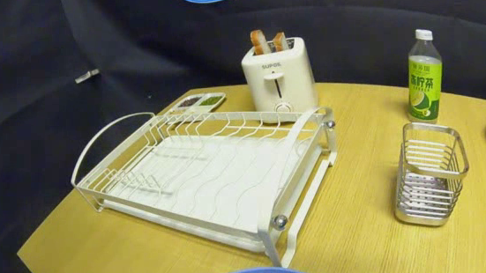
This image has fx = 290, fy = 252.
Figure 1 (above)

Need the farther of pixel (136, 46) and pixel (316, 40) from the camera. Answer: Pixel (136, 46)
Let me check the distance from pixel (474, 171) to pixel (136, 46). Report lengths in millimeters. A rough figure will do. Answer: Approx. 1091 mm
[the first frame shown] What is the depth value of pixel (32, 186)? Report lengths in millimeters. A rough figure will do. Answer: Approx. 835 mm
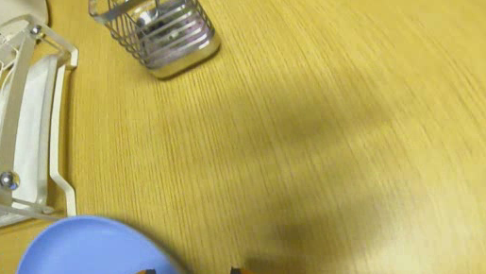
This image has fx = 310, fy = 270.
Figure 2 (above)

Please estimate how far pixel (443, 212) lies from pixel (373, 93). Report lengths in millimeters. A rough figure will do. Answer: Approx. 97 mm
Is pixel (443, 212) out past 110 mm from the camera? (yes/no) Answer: Yes
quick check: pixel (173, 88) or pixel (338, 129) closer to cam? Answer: Pixel (338, 129)
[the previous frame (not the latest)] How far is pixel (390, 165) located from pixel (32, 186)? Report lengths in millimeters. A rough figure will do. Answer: Approx. 1083 mm
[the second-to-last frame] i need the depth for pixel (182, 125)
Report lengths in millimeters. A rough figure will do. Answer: Approx. 705 mm
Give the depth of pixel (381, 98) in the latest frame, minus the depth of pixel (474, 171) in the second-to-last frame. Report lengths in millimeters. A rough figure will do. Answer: -140 mm
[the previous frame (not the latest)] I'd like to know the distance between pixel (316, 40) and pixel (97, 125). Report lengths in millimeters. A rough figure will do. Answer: Approx. 840 mm
